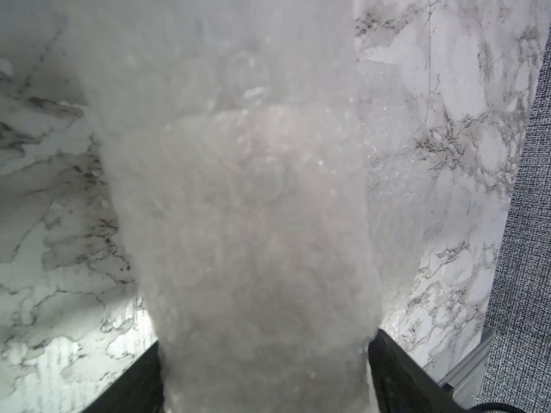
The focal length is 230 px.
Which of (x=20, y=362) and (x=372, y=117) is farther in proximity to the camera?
(x=372, y=117)

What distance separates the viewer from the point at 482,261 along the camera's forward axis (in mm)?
396

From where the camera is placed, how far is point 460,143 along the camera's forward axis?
10.54 inches

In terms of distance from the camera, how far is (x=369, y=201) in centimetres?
19.3

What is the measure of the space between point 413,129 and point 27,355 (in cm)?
28.0

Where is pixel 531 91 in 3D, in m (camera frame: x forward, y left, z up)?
(0.374, -0.395, 0.167)

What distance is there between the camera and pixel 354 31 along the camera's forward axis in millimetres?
154

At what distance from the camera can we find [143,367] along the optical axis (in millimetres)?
71

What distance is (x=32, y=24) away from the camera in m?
0.075

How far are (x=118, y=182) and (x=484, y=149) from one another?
404mm

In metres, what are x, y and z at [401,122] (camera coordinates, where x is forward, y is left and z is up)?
(0.199, -0.105, 0.066)

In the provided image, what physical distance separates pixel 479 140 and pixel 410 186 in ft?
0.506

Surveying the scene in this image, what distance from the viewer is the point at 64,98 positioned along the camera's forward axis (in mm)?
82

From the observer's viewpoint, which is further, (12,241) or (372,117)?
(372,117)

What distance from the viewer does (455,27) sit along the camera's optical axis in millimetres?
220

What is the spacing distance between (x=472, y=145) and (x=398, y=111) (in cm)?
16.4

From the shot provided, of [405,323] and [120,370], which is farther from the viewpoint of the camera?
[405,323]

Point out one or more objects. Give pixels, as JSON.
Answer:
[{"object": "wider vase", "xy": [253, 214]}]
